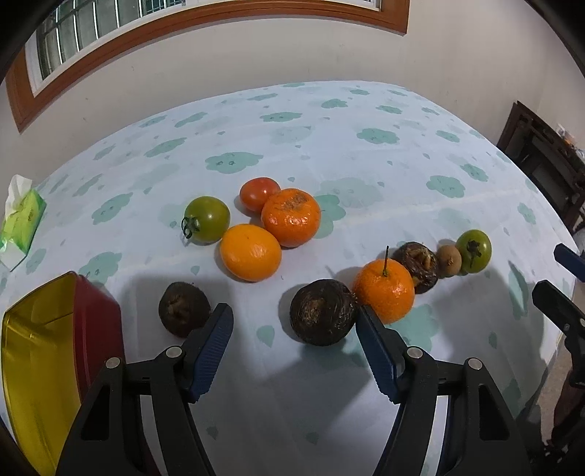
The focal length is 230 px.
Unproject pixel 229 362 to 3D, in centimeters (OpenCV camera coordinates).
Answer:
(-3.9, 7.0, 12.1)

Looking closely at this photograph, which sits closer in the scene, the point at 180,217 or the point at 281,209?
the point at 281,209

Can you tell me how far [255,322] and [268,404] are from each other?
0.05m

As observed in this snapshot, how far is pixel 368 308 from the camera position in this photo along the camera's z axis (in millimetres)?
107

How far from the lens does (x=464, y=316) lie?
132 mm

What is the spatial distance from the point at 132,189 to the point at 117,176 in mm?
73

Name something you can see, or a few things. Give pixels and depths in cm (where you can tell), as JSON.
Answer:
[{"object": "green tomato", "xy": [474, 251], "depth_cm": 13.3}, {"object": "dark brown fruit", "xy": [322, 311], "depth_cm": 11.4}, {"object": "small tan fruit", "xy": [449, 260], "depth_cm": 13.9}, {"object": "cloud-print tablecloth", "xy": [329, 154], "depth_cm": 24.5}, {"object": "green tissue pack", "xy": [22, 220]}]

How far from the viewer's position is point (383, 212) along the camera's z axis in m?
0.19

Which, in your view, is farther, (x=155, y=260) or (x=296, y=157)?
(x=296, y=157)

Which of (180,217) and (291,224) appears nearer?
(291,224)

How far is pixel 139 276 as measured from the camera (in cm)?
15.4

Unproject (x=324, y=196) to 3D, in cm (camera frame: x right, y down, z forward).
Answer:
(2.9, -4.8, 20.3)

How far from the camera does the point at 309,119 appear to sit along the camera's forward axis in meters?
0.31

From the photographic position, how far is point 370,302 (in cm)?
11.8

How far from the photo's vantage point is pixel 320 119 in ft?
1.01

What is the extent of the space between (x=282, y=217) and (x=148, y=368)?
11.6cm

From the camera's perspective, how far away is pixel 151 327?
0.429 ft

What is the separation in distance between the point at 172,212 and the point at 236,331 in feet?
0.44
